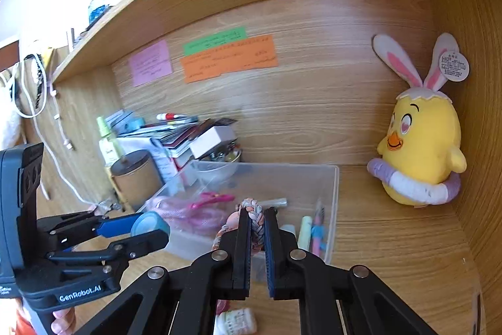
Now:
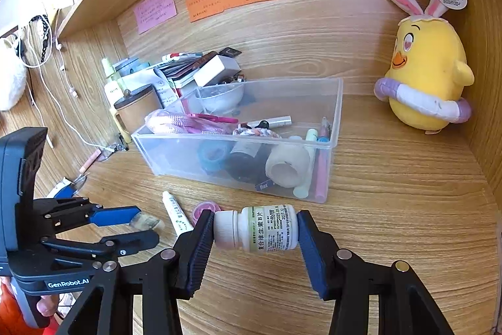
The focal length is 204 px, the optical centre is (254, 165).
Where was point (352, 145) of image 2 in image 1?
[344, 230]
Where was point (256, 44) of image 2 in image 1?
[252, 113]
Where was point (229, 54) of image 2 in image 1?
[225, 123]
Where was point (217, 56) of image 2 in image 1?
[213, 128]
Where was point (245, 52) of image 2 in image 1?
[241, 120]
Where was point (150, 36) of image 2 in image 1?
[145, 91]
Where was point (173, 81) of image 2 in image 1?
[170, 150]
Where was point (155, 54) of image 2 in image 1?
[150, 110]
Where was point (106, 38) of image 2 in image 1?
[100, 85]
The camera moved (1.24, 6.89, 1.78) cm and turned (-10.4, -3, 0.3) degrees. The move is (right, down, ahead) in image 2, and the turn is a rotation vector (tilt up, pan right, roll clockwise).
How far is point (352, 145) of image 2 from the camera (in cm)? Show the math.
Match in image 1: (344, 230)
Lens distortion: too large to triangulate
Estimated depth ≈ 24.4 cm
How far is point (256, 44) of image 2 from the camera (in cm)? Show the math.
Match in image 1: (252, 113)
Lens distortion: too large to triangulate
Estimated depth ≈ 36.3 cm
